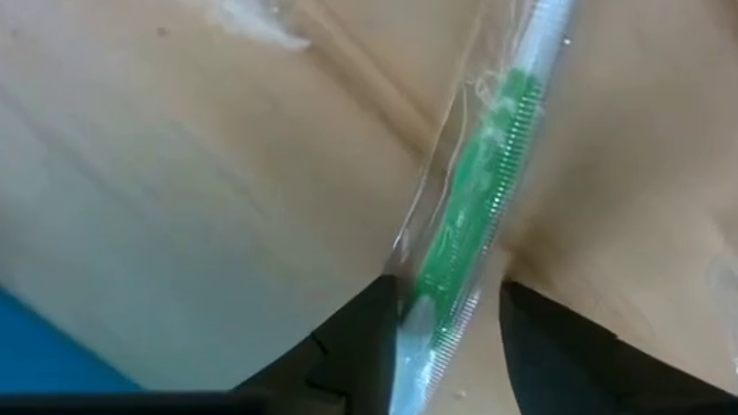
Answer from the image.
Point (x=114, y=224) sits 4.2 inches from the camera.
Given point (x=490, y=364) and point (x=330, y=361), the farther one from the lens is point (x=490, y=364).
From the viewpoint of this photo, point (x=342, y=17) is 3.2 inches away.
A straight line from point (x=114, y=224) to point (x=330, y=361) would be 2.7 inches long.
